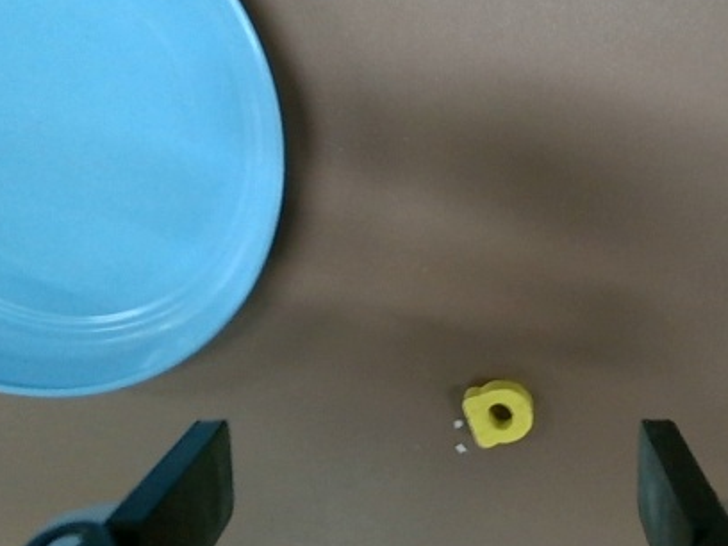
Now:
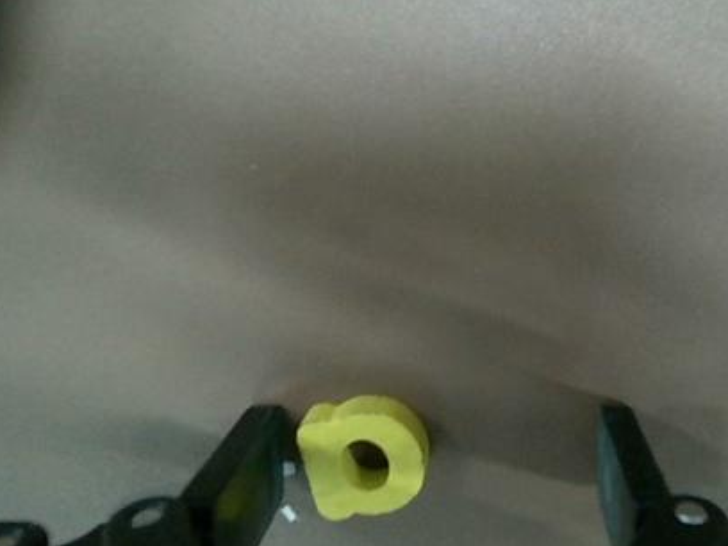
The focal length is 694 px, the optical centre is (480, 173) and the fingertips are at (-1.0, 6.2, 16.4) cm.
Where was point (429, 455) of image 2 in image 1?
[535, 407]
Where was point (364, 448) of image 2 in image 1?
[499, 407]
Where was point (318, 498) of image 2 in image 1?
[477, 437]
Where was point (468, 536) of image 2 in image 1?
[560, 450]
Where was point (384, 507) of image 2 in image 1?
[512, 438]
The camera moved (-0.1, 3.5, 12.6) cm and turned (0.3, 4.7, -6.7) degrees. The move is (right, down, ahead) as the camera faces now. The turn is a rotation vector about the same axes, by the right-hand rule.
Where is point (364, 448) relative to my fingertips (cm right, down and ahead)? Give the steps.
In image 1: (499, 407)
Lens distortion: small
With the camera's turn undone = (499, 407) rotated by (-0.3, -4.7, 6.7) degrees = (414, 409)
Shift in x = 414 - 364 = 50 px
Pixels from centre = 414 - 480 = -66 px
Depth = (focal length * move right - pixels from centre * move ahead) / shift = (694 * (-0.1) - (-66) * 12.6) / 50 = (-69.4 - (-831.6)) / 50 = 762.2 / 50 = 15.2 cm
Right of the camera = (x - centre x) * depth / focal length = (364 - 480) * 15.2 / 694 = -2.5 cm
Down from the camera = (y - centre y) * depth / focal length = (448 - 173) * 15.2 / 694 = 6.0 cm
From the fingertips = (right, down, depth) - fingertips = (-2.5, 6.0, 15.2) - (-1.0, 6.2, 16.4) = (-1.5, -0.2, -1.2) cm
Between the fingers? yes
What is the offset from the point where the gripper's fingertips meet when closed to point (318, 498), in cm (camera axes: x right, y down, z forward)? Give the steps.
In image 1: (477, 437)
Lens distortion: small
With the camera's turn undone = (477, 437) rotated by (-0.3, -4.7, 6.7) degrees = (389, 437)
Shift in x = 389 - 318 = 71 px
Pixels from centre = 389 - 480 = -91 px
Depth = (focal length * move right - pixels from centre * move ahead) / shift = (694 * (-0.1) - (-91) * 12.6) / 71 = (-69.4 - (-1146.6)) / 71 = 1077.2 / 71 = 15.2 cm
Right of the camera = (x - centre x) * depth / focal length = (318 - 480) * 15.2 / 694 = -3.5 cm
Down from the camera = (y - centre y) * depth / focal length = (498 - 173) * 15.2 / 694 = 7.1 cm
From the fingertips = (right, down, depth) - fingertips = (-3.5, 7.1, 15.2) - (-1.0, 6.2, 16.4) = (-2.5, 0.9, -1.2) cm
Between the fingers? maybe
